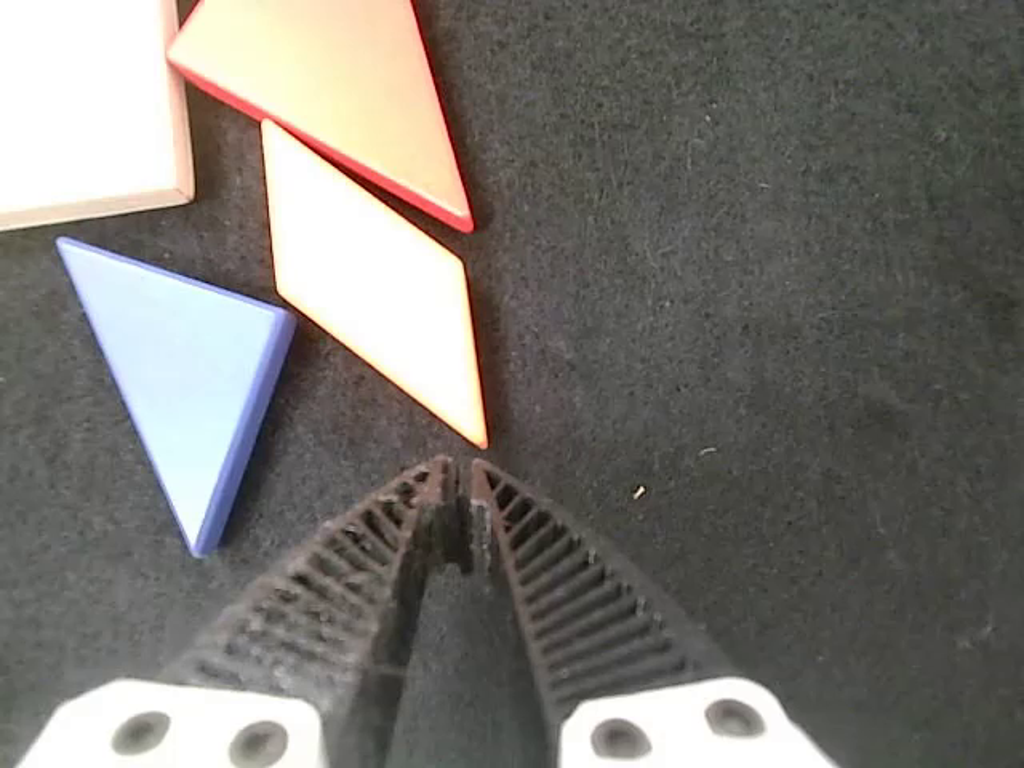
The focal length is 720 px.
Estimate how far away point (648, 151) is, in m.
0.140
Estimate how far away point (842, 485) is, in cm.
13.3
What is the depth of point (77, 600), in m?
0.137
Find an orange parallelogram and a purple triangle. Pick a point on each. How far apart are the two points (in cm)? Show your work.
Orange parallelogram: at (370, 282), depth ≈ 13.1 cm
Purple triangle: at (188, 367), depth ≈ 13.2 cm
Gap across the image ≈ 3.6 cm
Depth gap = 13.2 - 13.1 = 0.1 cm
Distance = √(gap across the image² + depth gap²) = √(3.6² + 0.1²) = 3.6 cm
